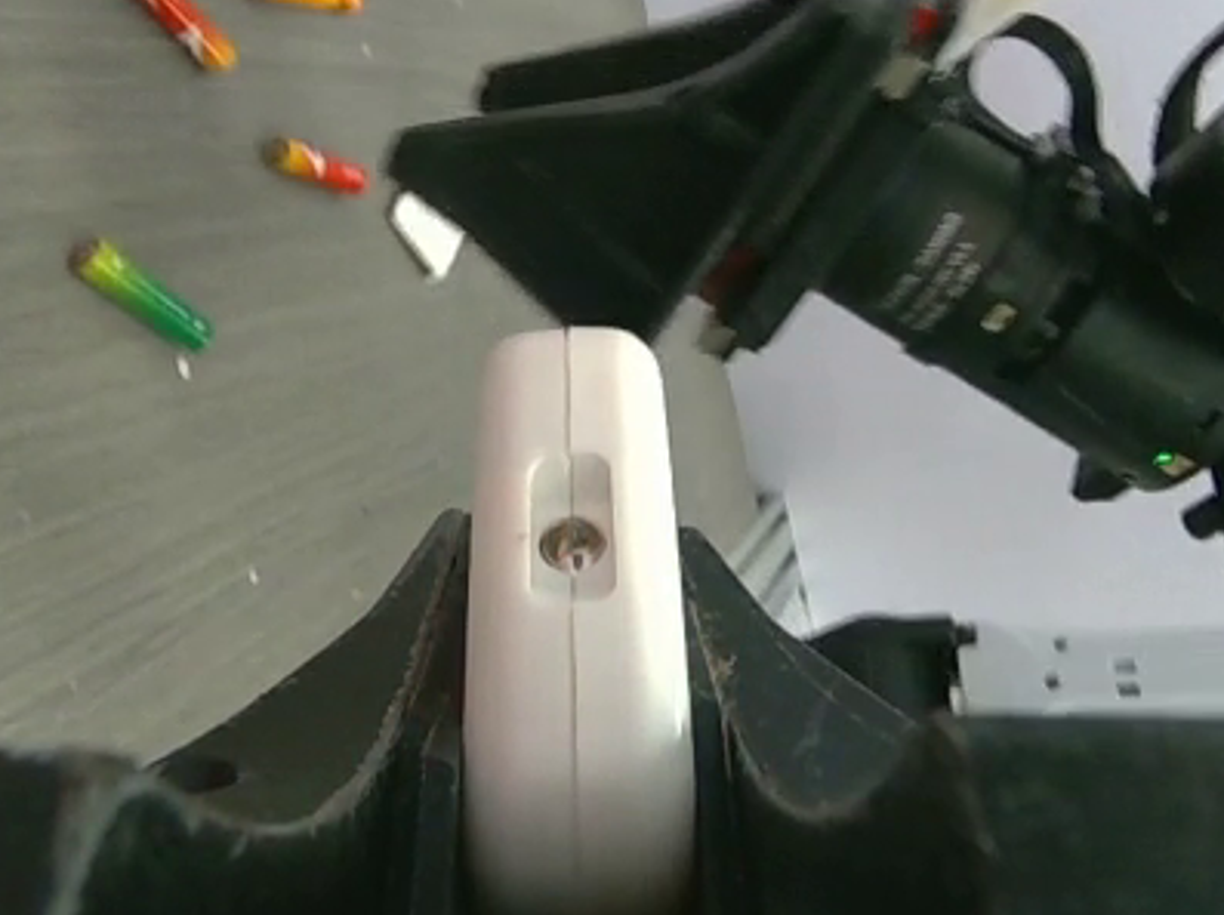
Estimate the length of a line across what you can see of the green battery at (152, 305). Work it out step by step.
Physical span ≈ 4.4 cm
Edges: (76, 247), (206, 347)
Span in the image = √((206 - 76)² + (347 - 247)²) = 164 px
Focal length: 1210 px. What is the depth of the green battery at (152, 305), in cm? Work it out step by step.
Distance = focal length · physical span / span in the image = 1210 · 4.4 / 164 = 32.5 cm
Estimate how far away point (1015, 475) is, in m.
0.81
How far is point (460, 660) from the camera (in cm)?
10.2
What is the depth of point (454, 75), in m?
0.52
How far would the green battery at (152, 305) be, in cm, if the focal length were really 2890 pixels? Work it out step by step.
Distance = focal length · physical span / span in the image = 2890 · 4.4 / 164 = 77.5 cm
